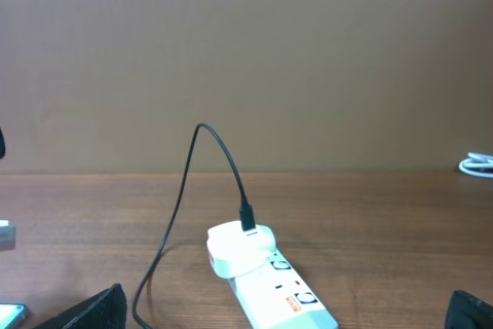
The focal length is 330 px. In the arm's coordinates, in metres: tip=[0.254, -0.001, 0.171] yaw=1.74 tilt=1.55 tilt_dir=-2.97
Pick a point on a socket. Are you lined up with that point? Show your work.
Socket: pixel (268, 298)
Where the gripper would land if it went straight down: below the picture
Gap right in the picture ≈ -0.021 m
Gap up in the picture ≈ 0.163 m
Picture right, in the arm's axes = (cos(yaw), sin(yaw)) = (cos(1.74), sin(1.74)) = (-0.168, 0.986)
Picture up, in the arm's axes = (-sin(yaw), cos(yaw)) = (-0.986, -0.168)
Move = gap right × picture right + gap up × picture up = -0.021 × (-0.168, 0.986) + 0.163 × (-0.986, -0.168) = (-0.157, -0.048) m
Goal = tip + move = (0.254, -0.001) + (-0.157, -0.048) = (0.097, -0.049) m
Length of the move = √((-0.157)² + (-0.048)²) = 0.164 m
Lined up (within 0.02 m)? 0.164 ≥ 0.02, so no
